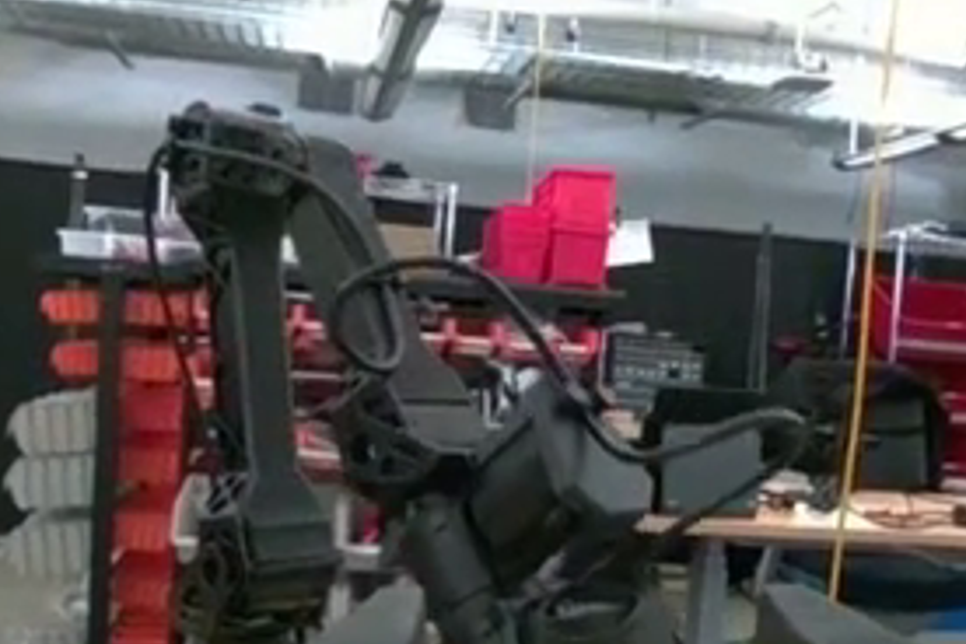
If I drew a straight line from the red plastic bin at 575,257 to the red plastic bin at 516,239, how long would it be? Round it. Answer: approx. 13 cm
